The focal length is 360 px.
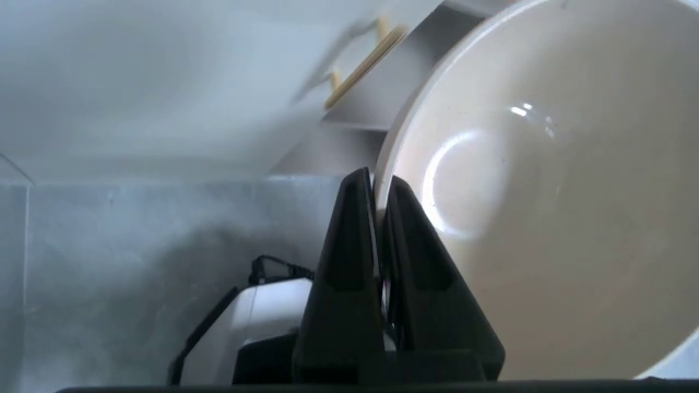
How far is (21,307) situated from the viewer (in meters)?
0.641

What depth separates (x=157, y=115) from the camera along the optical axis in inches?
16.29

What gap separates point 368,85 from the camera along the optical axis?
64.0 centimetres

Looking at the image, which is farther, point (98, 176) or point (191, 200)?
point (191, 200)

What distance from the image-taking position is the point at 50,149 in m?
0.464

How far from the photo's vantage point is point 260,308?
0.634m

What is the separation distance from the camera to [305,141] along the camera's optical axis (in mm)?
884

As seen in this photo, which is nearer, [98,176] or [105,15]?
[105,15]

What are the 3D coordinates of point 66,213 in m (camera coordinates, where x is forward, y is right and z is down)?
(0.709, -0.570, 0.026)

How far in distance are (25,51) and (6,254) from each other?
0.501 m

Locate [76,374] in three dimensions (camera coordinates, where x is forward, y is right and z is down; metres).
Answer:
(0.671, -0.519, 0.334)

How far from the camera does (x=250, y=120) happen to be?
47.3 centimetres

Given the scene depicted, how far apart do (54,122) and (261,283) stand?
40.2 centimetres

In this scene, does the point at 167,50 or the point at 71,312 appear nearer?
the point at 167,50

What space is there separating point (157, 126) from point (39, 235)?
461 millimetres

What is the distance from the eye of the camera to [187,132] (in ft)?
1.563

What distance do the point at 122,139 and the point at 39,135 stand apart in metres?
0.085
